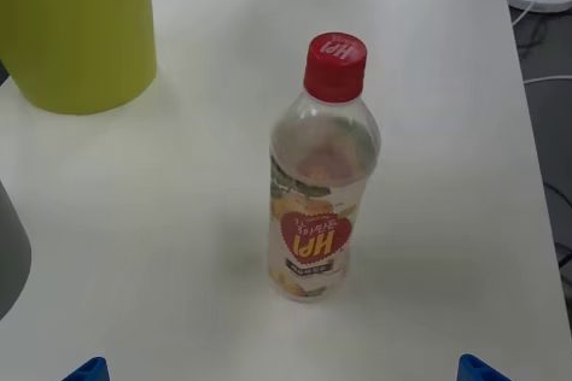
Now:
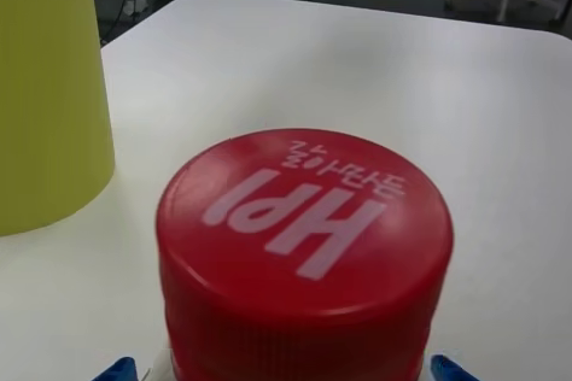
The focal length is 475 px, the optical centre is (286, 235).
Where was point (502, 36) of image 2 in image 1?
out of view
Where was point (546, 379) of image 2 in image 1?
[440, 168]
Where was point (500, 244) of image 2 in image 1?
[421, 98]
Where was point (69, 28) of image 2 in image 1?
out of view
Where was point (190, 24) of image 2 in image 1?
out of view
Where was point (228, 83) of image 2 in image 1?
out of view
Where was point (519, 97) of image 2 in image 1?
out of view
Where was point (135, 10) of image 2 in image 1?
out of view
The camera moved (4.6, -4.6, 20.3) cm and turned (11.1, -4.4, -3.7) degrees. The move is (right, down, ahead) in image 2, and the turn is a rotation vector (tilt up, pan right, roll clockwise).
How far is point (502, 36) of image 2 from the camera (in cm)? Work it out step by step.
Same point in image 1: out of view, so can't triangulate
Depth ~ 68.5 cm
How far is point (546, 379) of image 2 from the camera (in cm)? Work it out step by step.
Same point in image 1: (440, 168)
Lens distortion: small
Without the rotation = (440, 168) rotated by (-11.1, 4.4, 3.7) degrees = (481, 271)
Shift in y = 271 - 379 = -108 px
Pixels from centre = 271 - 235 = 36 px
Depth = (focal length * move down - pixels from centre * move ahead) / shift = (475 * (-4.6) - 36 * 20.3) / (-108) = (-2185 - 730.8) / (-108) = -2915.8 / (-108) = 27.0 cm
